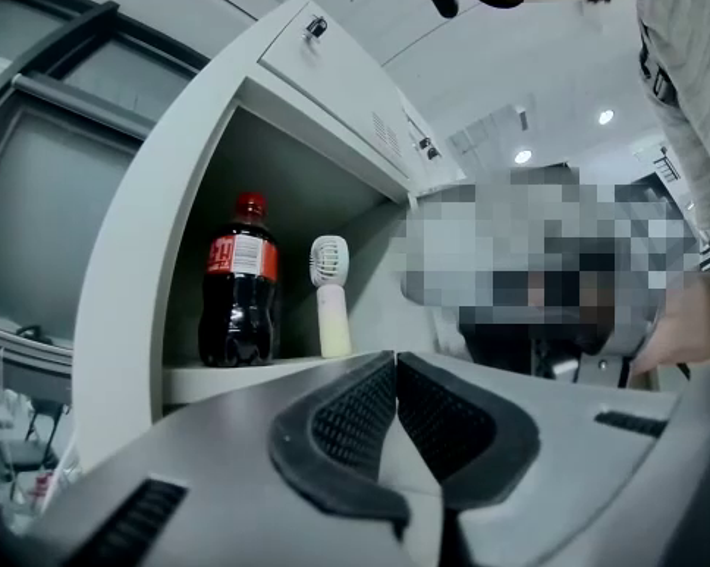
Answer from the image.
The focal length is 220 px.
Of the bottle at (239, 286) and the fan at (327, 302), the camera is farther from the fan.
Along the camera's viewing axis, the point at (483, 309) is 102 mm out.
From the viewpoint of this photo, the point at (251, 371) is 153 mm away.
